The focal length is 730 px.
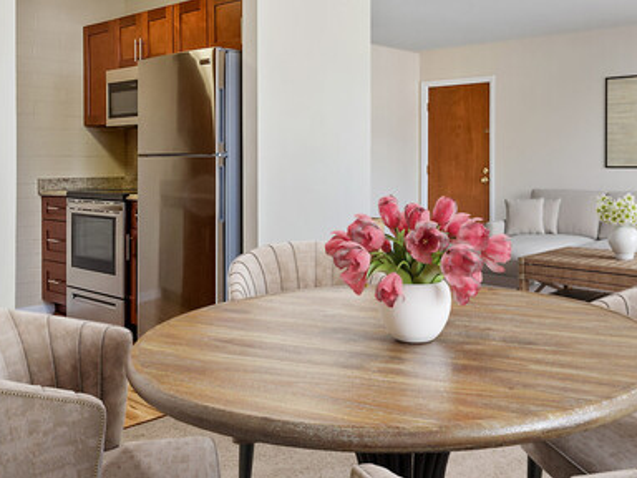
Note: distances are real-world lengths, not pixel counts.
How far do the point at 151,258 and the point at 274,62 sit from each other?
1271 millimetres

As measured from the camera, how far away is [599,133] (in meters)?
6.67

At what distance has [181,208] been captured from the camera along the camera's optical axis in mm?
3826

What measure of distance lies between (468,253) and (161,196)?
2.77 m

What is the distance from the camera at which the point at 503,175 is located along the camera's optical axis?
750 centimetres

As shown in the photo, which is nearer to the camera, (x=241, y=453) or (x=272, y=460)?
(x=241, y=453)

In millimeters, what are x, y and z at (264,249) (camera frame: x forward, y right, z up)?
(2568, -174, -31)

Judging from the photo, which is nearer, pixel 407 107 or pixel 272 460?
pixel 272 460

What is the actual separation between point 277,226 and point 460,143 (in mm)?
4699

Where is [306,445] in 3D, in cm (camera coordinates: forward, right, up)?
(111, -1, -30)

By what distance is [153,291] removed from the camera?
4084mm

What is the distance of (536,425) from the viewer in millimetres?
1072

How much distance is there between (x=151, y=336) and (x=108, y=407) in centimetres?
18

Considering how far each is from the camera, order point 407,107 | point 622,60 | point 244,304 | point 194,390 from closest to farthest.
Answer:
point 194,390
point 244,304
point 622,60
point 407,107

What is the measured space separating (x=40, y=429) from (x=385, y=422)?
58 centimetres

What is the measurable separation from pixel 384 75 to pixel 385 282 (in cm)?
679

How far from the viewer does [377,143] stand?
26.2 feet

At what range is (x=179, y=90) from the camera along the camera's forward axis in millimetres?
3796

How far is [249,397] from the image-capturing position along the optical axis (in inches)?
48.0

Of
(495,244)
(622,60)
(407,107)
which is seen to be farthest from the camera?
(407,107)

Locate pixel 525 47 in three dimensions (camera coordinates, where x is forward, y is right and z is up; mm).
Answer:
(7197, 2123, 1968)

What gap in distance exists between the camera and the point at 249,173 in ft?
11.8

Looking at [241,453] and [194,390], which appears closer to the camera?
[194,390]
